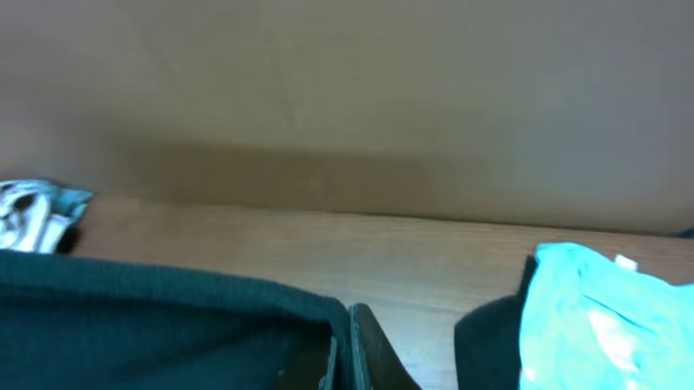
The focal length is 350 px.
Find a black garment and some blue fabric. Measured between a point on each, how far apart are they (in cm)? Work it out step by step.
Black garment: at (488, 329), depth ≈ 52.7 cm
Blue fabric: at (608, 320), depth ≈ 50.8 cm
Offset in the image plane ≈ 17.0 cm
Depth offset = 52.7 - 50.8 = 1.9 cm
Straight-line distance = √(offset in the image plane² + depth offset²) = √(17.0² + 1.9²) = 17.1 cm
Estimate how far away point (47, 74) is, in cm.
46.2
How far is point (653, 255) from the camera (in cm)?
57.5
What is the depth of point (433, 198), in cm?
60.7
